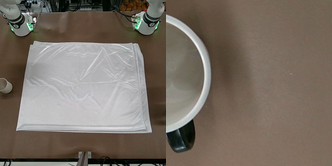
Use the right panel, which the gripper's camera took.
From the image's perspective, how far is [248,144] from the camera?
288 millimetres

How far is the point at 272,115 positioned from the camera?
28.5cm

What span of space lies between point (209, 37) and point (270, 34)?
66 millimetres

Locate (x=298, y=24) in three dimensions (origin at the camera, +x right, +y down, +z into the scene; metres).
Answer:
(0.053, -0.064, 0.273)

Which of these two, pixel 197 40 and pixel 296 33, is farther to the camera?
pixel 296 33

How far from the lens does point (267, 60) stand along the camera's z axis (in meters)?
0.275

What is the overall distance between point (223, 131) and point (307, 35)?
0.143m

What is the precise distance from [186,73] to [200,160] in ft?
0.341

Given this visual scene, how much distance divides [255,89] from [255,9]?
8.8 centimetres

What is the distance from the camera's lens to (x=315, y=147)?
29.7cm

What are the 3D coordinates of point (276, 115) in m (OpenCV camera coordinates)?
(0.031, 0.038, 0.286)

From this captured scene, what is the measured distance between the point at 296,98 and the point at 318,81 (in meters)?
0.031

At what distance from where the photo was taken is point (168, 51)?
0.858ft

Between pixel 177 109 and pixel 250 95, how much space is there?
87 millimetres

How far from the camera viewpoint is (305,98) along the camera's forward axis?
0.286 metres

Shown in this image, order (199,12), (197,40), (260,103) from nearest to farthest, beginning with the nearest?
1. (197,40)
2. (199,12)
3. (260,103)

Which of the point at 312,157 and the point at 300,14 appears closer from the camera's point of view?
the point at 300,14

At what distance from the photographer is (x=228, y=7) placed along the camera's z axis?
10.30 inches

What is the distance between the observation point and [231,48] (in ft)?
0.882

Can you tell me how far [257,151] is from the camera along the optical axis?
0.951 ft

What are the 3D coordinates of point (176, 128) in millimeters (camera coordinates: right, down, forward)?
(-57, 36, 189)

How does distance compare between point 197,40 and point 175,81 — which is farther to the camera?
point 175,81

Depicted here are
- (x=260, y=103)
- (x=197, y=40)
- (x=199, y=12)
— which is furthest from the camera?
(x=260, y=103)
